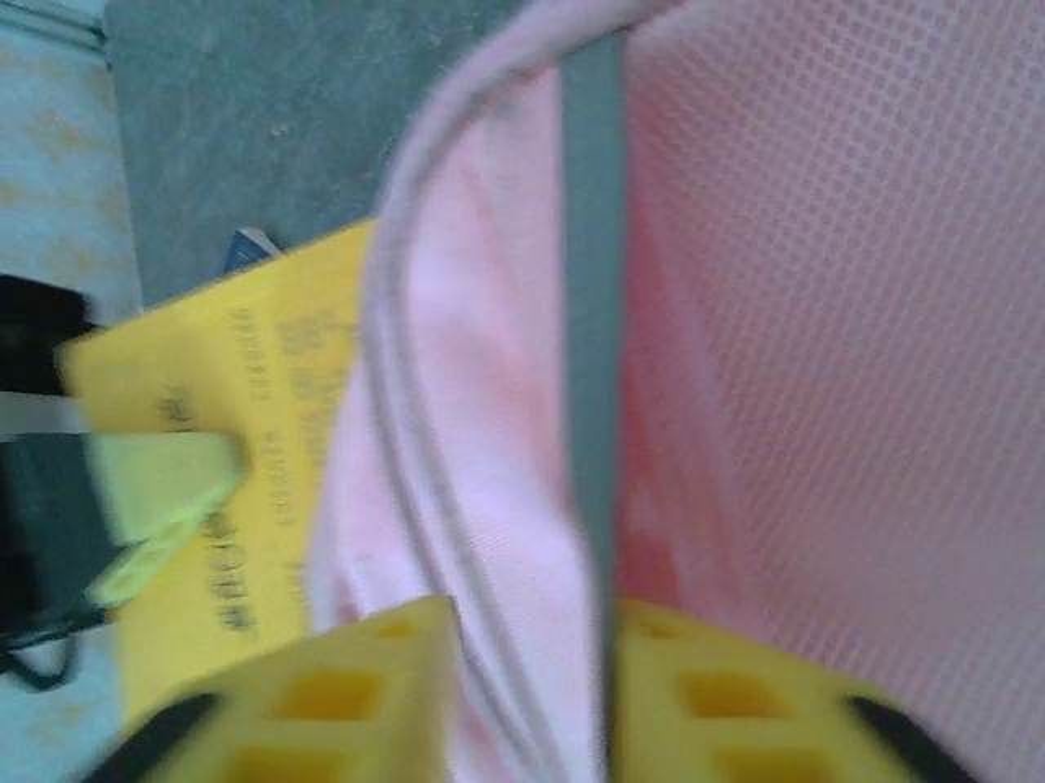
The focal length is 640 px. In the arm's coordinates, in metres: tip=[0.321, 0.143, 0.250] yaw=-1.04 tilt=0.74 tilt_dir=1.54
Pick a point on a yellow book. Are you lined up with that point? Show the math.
Yellow book: at (245, 473)
Spot straight below the gripper: (860, 428)
Error right in the picture ≈ -0.142 m
Error up in the picture ≈ -0.003 m
Picture right, in the arm's axes = (cos(yaw), sin(yaw)) = (cos(-1.04), sin(-1.04)) = (0.506, -0.862)
Picture up, in the arm's axes = (-sin(yaw), cos(yaw)) = (0.862, 0.506)
Move = error right · picture right + error up · picture up = -0.142 · (0.506, -0.862) + (-0.003) · (0.862, 0.506) = (-0.074, 0.121) m
Goal = tip + move = (0.321, 0.143) + (-0.074, 0.121) = (0.247, 0.264) m
Length of the move = √((-0.074)² + 0.121²) = 0.142 m
Lined up (within 0.02 m)? 0.142 ≥ 0.02, so no
